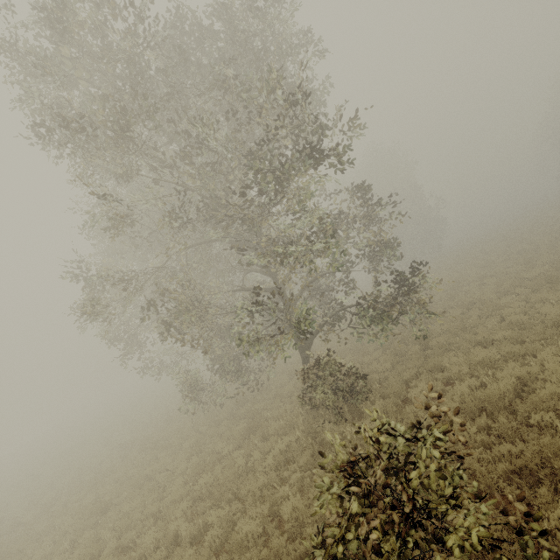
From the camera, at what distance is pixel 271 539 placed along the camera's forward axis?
20.4 feet

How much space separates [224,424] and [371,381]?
25.2ft

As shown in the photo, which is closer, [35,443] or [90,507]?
[90,507]

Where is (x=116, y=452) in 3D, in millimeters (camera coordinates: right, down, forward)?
(-10272, 10878, 17625)

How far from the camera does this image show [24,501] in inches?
670

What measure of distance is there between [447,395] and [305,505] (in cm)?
505

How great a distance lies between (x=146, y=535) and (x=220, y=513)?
253 cm

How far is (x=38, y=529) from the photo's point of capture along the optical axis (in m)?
12.3

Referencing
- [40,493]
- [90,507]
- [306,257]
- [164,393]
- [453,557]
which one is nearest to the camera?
[453,557]

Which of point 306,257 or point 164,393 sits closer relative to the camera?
point 306,257

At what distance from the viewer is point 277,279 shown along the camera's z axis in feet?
42.8

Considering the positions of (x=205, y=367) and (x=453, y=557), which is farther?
(x=205, y=367)

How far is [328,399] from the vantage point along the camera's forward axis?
31.2ft

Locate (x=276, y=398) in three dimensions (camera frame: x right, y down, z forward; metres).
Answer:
(-0.15, 5.90, 13.93)

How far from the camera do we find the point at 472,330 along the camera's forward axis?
1222 centimetres

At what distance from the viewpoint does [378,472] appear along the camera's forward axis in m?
3.21

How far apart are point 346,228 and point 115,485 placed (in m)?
16.1

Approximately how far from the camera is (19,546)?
448 inches

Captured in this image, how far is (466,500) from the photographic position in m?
3.34

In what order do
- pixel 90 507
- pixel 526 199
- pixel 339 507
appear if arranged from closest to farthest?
pixel 339 507 < pixel 90 507 < pixel 526 199

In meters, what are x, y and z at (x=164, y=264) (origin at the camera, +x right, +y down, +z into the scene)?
(-5.35, -0.71, 12.92)

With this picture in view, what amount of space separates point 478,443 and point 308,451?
462 centimetres
